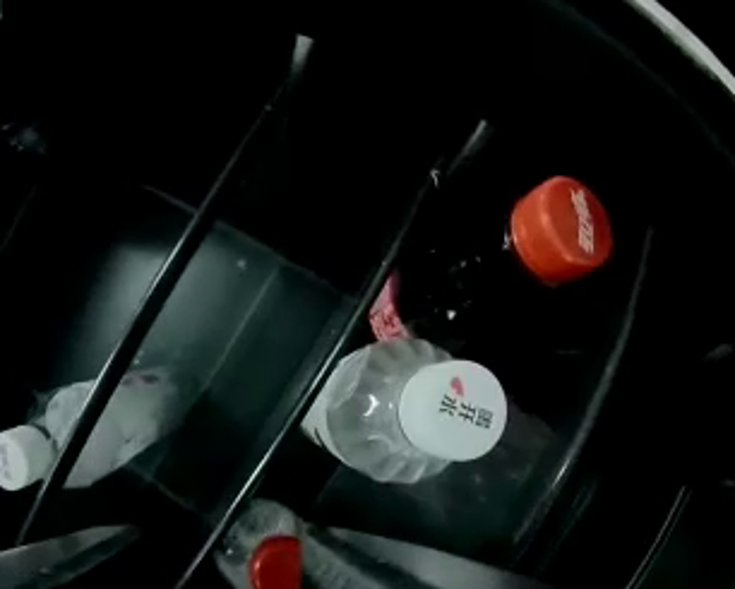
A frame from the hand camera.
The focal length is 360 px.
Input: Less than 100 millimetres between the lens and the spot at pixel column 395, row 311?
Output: no
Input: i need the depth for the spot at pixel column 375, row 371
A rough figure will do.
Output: 138 millimetres
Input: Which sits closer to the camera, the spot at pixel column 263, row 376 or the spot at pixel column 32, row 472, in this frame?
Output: the spot at pixel column 32, row 472
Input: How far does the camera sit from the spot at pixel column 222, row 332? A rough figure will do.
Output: 361 millimetres
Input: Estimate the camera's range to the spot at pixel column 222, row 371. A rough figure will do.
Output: 353 millimetres
